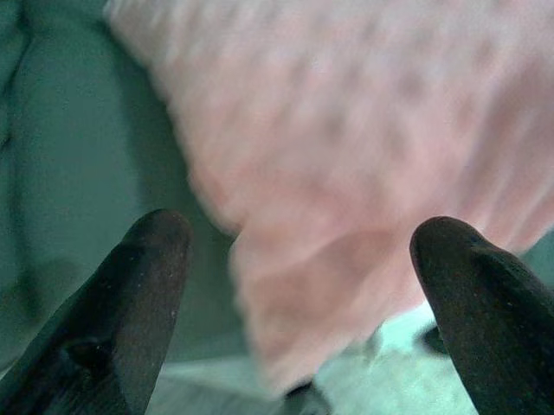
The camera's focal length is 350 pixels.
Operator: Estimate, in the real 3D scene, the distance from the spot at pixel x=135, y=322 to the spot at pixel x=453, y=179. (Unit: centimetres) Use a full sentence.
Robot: The spot at pixel x=135, y=322 and the spot at pixel x=453, y=179 sit about 11 cm from each other.
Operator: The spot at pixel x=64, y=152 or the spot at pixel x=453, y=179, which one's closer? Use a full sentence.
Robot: Of the spot at pixel x=453, y=179 and the spot at pixel x=64, y=152, the camera is closer to the spot at pixel x=453, y=179.
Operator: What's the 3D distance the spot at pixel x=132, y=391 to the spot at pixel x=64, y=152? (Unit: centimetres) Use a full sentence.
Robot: The Euclidean distance from the spot at pixel x=132, y=391 to the spot at pixel x=64, y=152 measures 21 cm.
